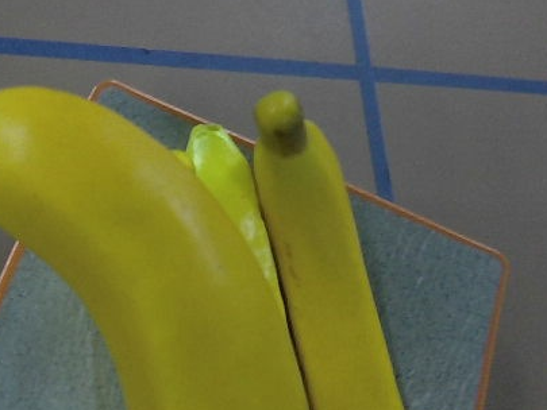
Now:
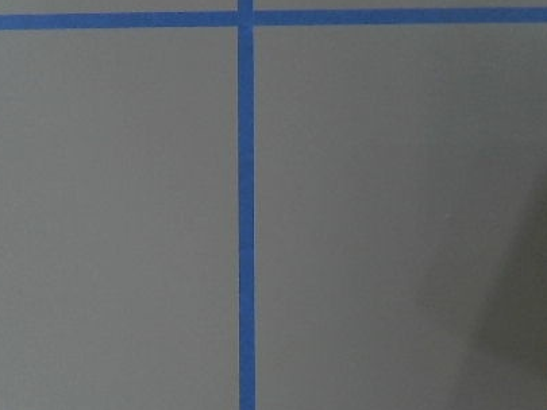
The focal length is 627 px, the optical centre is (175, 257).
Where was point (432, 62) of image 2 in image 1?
out of view
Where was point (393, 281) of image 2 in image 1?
out of view
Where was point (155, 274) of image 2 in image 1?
out of view
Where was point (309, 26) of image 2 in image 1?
out of view
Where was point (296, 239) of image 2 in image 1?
out of view
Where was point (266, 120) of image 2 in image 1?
out of view
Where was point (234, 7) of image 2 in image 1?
out of view
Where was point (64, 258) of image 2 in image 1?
out of view
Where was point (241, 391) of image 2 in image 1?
out of view
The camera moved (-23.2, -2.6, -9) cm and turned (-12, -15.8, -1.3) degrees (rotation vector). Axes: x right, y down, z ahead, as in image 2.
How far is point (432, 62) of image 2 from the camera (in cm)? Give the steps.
Same point in image 1: out of view, so can't triangulate
Estimated depth ≈ 39.6 cm
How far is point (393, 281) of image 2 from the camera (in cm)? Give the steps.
Same point in image 1: out of view, so can't triangulate
Estimated depth ≈ 39.5 cm
